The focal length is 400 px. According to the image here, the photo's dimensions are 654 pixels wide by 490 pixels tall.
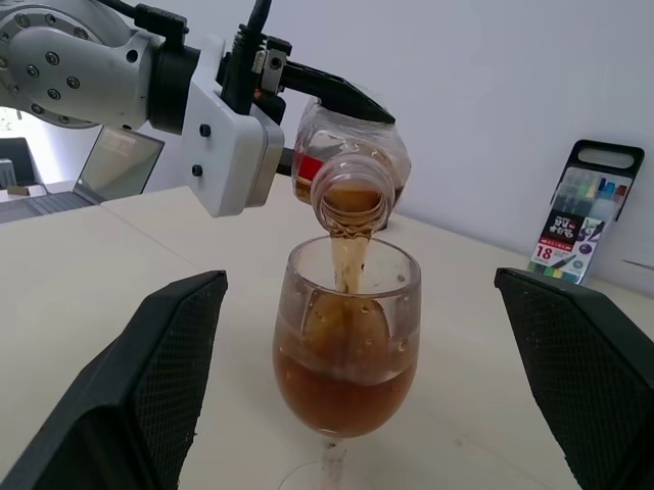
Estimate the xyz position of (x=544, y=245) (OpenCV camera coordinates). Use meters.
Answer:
(0.305, -0.003, 0.543)

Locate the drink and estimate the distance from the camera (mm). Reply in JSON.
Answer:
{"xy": [346, 383], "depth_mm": 162}

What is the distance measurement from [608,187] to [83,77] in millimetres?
593

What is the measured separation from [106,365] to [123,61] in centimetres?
17.9

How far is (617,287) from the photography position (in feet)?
1.831

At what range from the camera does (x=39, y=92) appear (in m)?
0.193

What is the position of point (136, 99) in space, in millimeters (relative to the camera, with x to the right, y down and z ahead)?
(-93, -75, 200)

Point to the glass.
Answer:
[347, 342]

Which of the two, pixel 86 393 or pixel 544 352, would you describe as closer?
pixel 86 393

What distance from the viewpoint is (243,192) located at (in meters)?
0.176

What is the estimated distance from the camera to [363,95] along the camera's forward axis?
206 mm

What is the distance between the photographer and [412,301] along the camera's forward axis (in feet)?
0.556

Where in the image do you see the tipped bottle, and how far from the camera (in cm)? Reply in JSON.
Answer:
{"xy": [347, 168], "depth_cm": 16.4}

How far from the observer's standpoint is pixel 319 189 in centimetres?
16.7

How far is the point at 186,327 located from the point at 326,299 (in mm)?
86

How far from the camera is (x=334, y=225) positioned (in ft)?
0.565

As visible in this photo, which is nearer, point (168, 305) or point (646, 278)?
point (168, 305)

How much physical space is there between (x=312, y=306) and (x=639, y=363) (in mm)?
112

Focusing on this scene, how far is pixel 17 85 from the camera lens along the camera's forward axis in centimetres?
19.1

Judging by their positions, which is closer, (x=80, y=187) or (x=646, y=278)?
(x=646, y=278)
